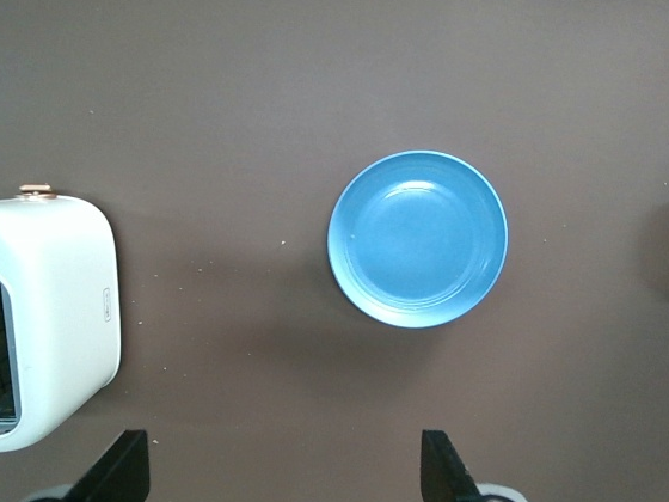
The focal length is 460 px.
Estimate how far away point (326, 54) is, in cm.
50.2
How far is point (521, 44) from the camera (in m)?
0.50
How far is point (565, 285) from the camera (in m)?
0.54
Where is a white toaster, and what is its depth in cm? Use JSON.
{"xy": [26, 322], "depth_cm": 38.8}
